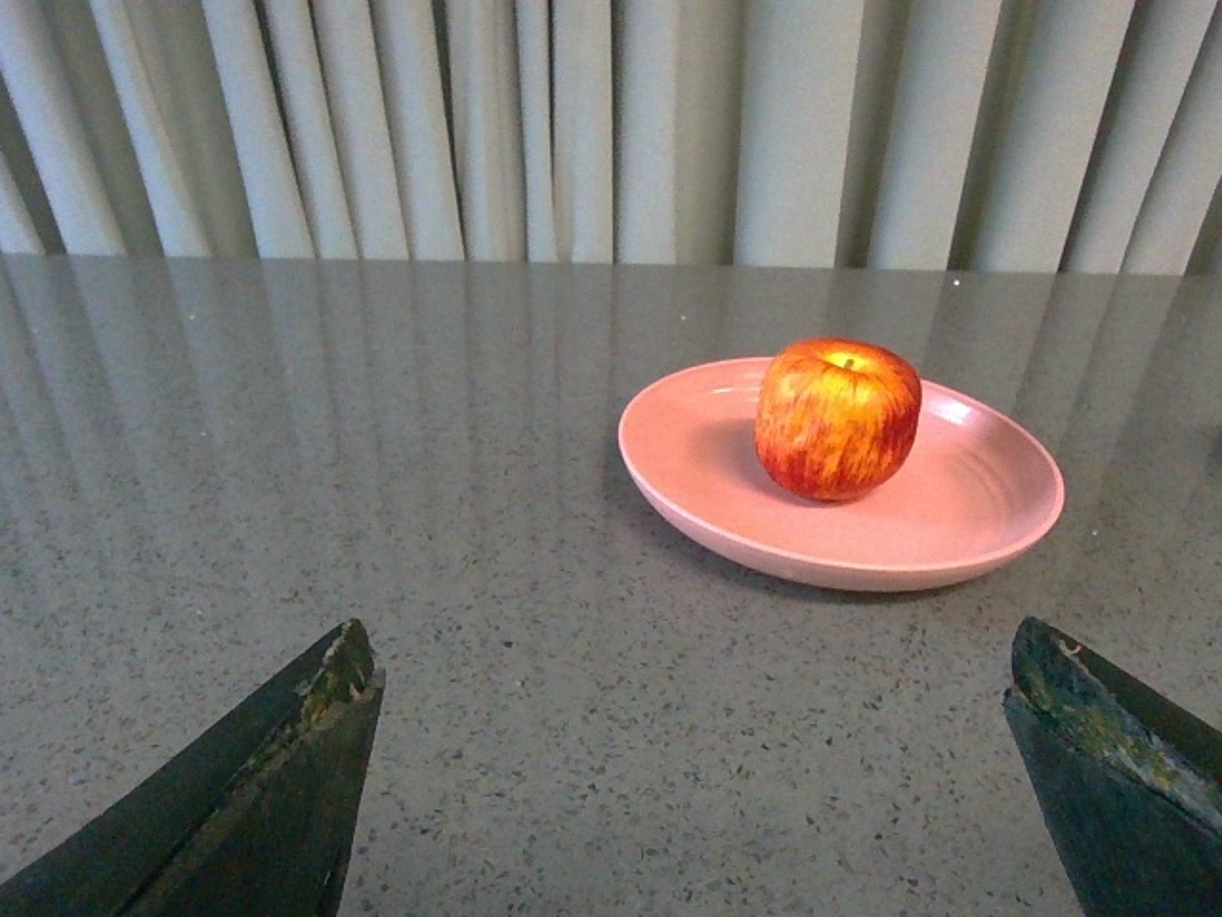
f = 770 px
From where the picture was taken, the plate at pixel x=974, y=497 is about 13.7in away.
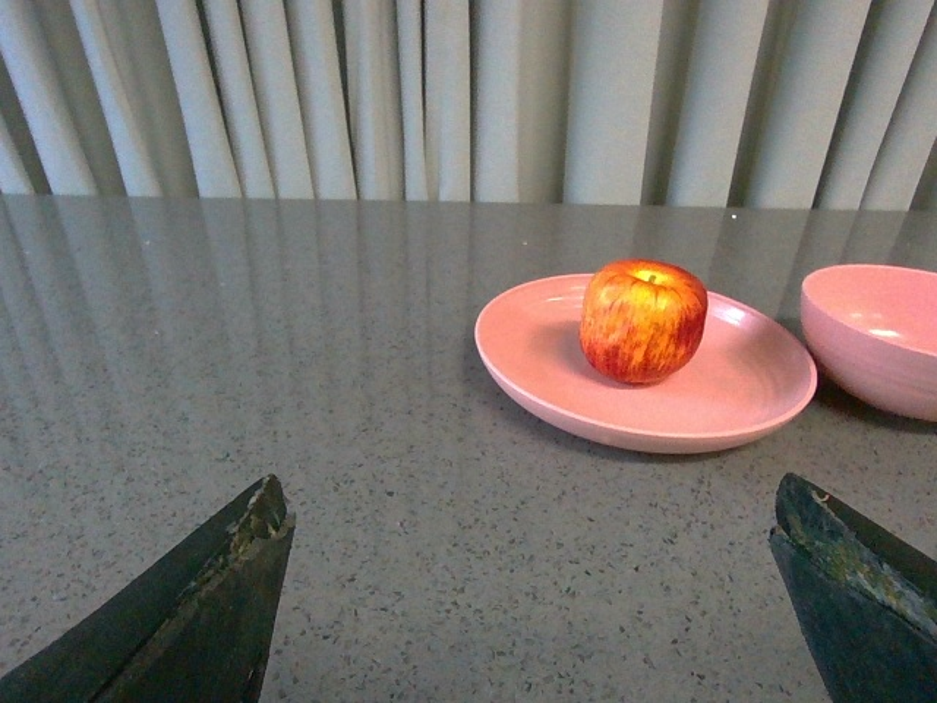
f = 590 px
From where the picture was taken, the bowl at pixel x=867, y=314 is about 15.3in away.
